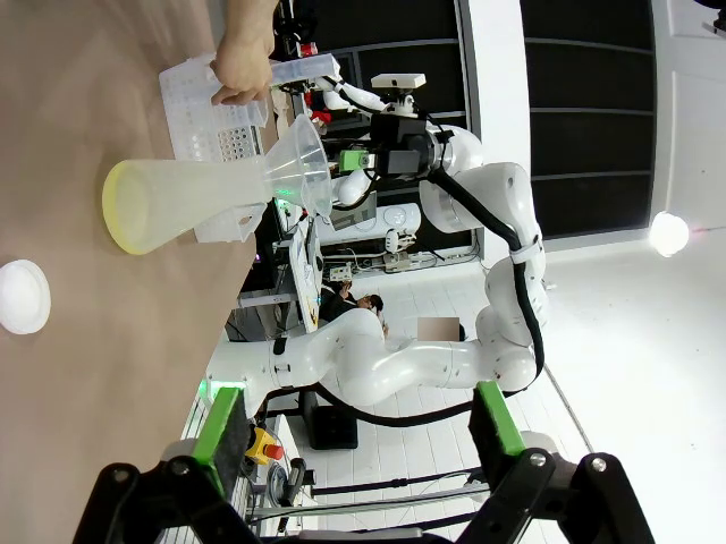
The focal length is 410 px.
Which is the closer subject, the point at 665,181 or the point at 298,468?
the point at 298,468

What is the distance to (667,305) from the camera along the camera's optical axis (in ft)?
12.500

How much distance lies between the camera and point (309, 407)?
117.17 inches

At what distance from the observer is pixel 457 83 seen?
166.36 inches

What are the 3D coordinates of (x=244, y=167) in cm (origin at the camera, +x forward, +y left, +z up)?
(37.4, 11.2, 10.8)

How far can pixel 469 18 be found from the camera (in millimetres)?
3638

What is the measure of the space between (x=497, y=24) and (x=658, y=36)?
2599 millimetres

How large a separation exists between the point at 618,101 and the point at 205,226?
5.581 metres

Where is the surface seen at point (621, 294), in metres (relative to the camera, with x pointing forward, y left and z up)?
(4.149, -3.041, -0.174)

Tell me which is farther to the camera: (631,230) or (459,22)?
(631,230)

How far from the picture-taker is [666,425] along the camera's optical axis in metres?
2.558

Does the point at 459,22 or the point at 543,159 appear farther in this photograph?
the point at 543,159

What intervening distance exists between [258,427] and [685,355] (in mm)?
4123

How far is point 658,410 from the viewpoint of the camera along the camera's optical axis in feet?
8.886

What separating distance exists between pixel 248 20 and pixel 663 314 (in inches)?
191.53

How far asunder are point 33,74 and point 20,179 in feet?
0.314

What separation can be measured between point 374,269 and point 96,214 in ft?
16.571

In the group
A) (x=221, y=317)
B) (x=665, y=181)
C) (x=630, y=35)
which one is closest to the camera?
(x=221, y=317)

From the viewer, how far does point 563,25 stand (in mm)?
3773

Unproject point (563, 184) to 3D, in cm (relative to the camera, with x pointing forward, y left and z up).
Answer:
(476.4, -259.9, 122.6)

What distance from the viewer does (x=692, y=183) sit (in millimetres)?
4049

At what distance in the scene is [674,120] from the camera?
407.4cm

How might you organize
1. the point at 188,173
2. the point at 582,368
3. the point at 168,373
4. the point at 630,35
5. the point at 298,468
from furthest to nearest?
1. the point at 630,35
2. the point at 582,368
3. the point at 298,468
4. the point at 168,373
5. the point at 188,173
